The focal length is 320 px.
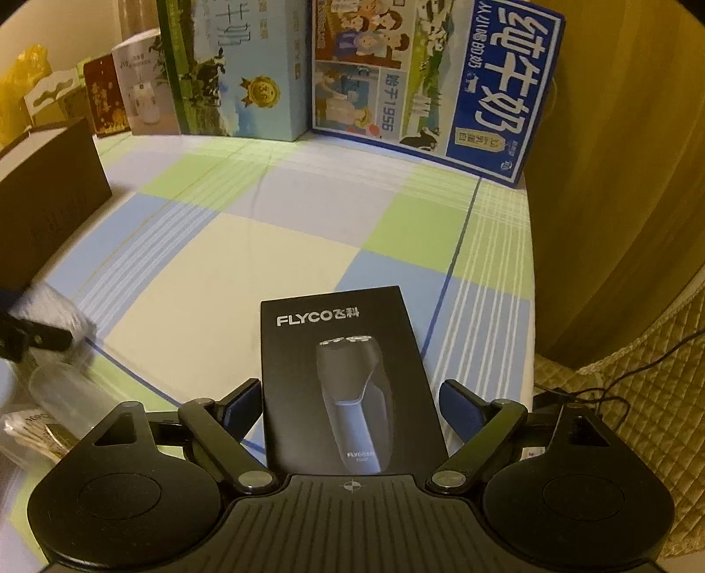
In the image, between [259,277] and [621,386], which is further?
[621,386]

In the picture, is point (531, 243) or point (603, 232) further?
point (603, 232)

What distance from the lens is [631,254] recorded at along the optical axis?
42.3 centimetres

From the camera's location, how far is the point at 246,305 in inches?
8.89

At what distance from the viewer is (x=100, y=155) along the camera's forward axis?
399 mm

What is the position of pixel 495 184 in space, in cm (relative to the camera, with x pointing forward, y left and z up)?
(34.4, -16.9, 14.1)

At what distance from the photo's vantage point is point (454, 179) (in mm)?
341

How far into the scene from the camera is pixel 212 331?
0.211 m

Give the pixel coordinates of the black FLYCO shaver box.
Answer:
(344, 379)

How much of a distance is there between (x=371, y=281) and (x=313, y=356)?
0.118m

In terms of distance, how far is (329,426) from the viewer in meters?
0.117

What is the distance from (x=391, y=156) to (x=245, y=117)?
198mm

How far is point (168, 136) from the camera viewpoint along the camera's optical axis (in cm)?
41.4

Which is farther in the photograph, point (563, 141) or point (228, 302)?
point (563, 141)

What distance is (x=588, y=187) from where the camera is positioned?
1.248 ft

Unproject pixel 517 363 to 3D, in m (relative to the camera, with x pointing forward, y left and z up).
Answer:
(0.203, -0.114, -0.041)

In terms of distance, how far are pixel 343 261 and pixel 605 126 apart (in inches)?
16.40

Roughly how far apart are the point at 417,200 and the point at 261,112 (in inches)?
9.12
